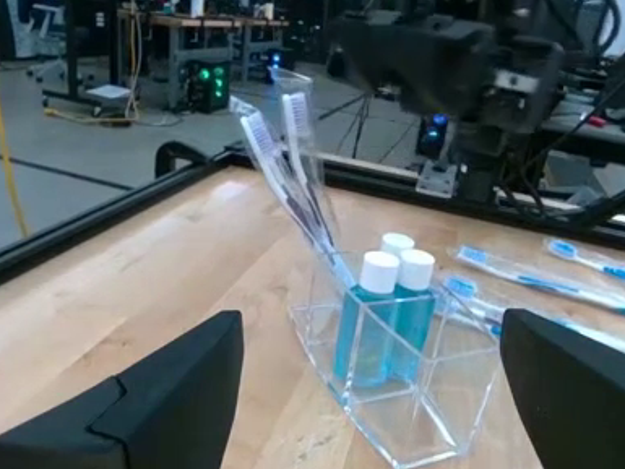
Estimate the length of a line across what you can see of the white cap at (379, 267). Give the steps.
Real span ~ 2.6 cm
Edges: (379, 252), (379, 292)
Span in the image = 292 - 252 = 40 px
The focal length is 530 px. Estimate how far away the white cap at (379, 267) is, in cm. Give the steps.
Depth = focal length * real span / span in the image = 530 * 2.6 / 40 = 34.5 cm
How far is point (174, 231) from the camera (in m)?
0.54
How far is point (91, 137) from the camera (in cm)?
312.2
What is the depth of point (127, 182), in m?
2.55
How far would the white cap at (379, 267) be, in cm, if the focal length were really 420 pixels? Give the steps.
Depth = focal length * real span / span in the image = 420 * 2.6 / 40 = 27.3 cm
